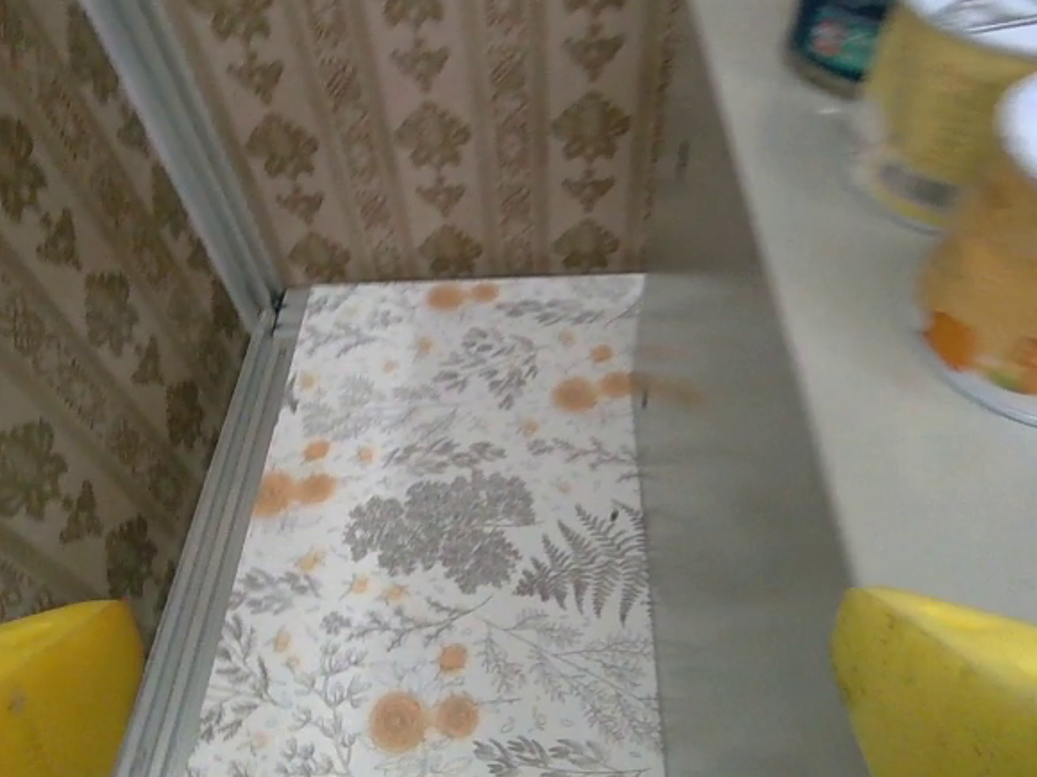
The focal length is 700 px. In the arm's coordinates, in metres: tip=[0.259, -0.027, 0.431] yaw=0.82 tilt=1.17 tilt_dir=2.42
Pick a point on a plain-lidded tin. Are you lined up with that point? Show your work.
Plain-lidded tin: at (959, 33)
Spot straight below the gripper: below the image
Error right in the image ≈ 0.136 m
Error up in the image ≈ 0.162 m
Image right, in the arm's axes = (cos(yaw), sin(yaw)) = (cos(0.82), sin(0.82)) = (0.682, 0.731)
Image up, in the arm's axes = (-sin(yaw), cos(yaw)) = (-0.731, 0.682)
Move = error right × image right + error up × image up = 0.136 × (0.682, 0.731) + 0.162 × (-0.731, 0.682) = (-0.026, 0.210) m
Target = tip + move = (0.259, -0.027) + (-0.026, 0.210) = (0.233, 0.183) m
Length of the move = √((-0.026)² + 0.210²) = 0.212 m
Lined up (within 0.02 m)? 0.212 ≥ 0.02, so no
